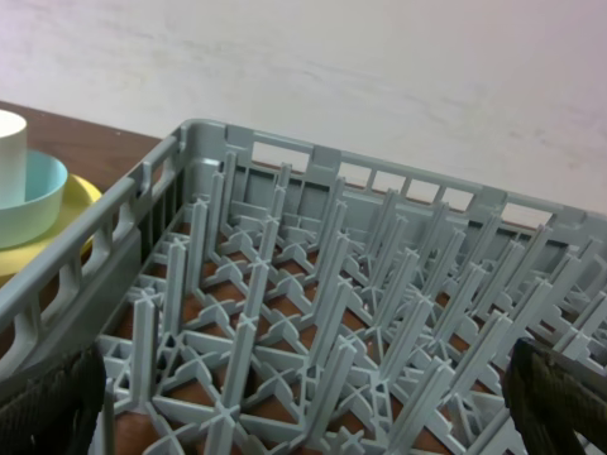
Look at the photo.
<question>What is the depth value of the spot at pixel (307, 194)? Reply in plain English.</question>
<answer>From where the picture was taken, the spot at pixel (307, 194) is about 44.2 cm away.</answer>
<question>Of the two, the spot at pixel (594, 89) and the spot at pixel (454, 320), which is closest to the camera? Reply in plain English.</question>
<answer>For the spot at pixel (594, 89) versus the spot at pixel (454, 320), closer to the camera is the spot at pixel (454, 320).</answer>
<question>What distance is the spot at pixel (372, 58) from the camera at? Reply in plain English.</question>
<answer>From the viewpoint of this photo, the spot at pixel (372, 58) is 53.7 cm away.</answer>
